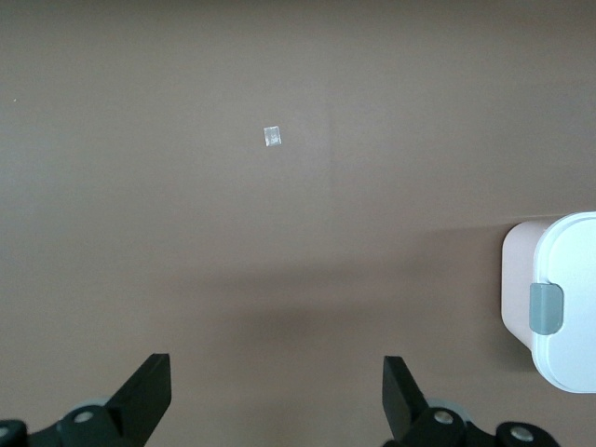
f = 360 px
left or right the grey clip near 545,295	Right
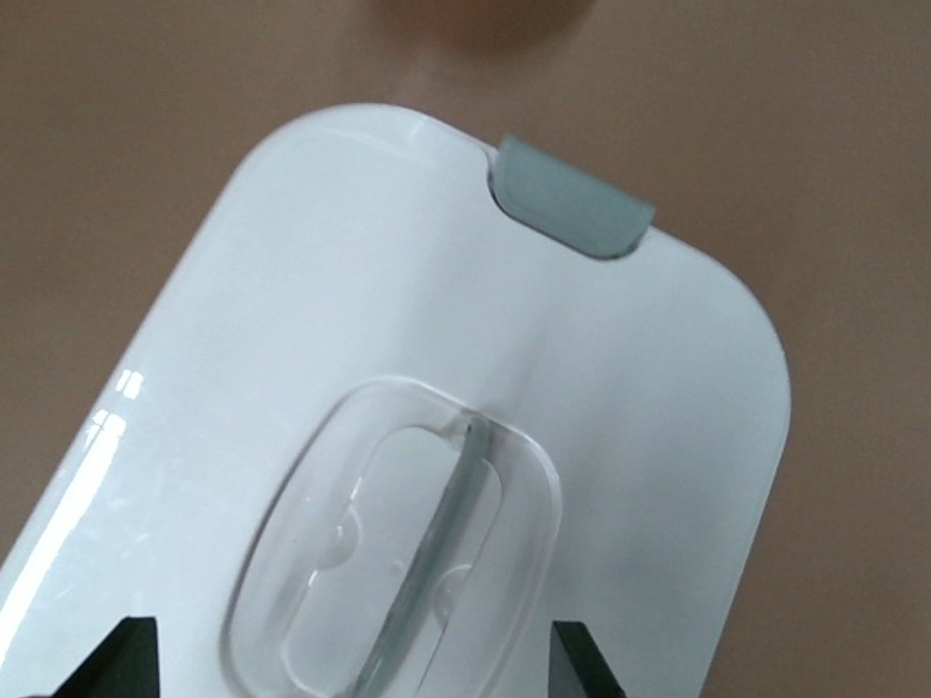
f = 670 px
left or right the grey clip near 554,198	Right
